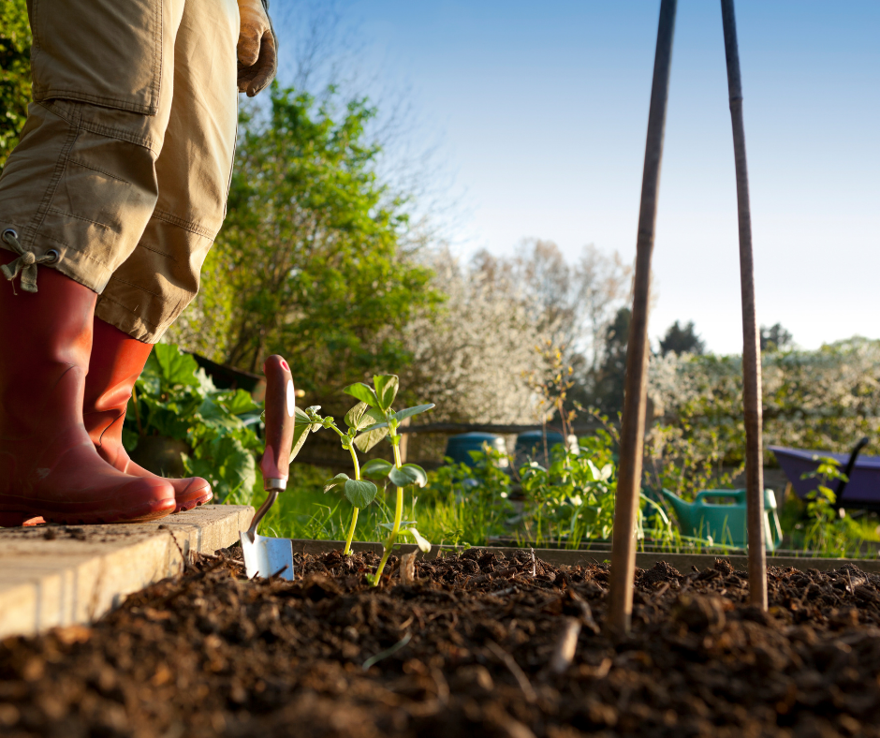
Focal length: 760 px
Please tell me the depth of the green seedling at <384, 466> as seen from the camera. Around 31.7in.
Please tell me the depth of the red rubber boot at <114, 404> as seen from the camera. Around 37.8in.
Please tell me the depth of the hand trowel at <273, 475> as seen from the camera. Around 30.3in.
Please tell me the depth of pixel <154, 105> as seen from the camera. Around 33.9in.
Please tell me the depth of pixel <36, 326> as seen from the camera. Around 31.9in.
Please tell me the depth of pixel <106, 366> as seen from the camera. Around 37.3in.
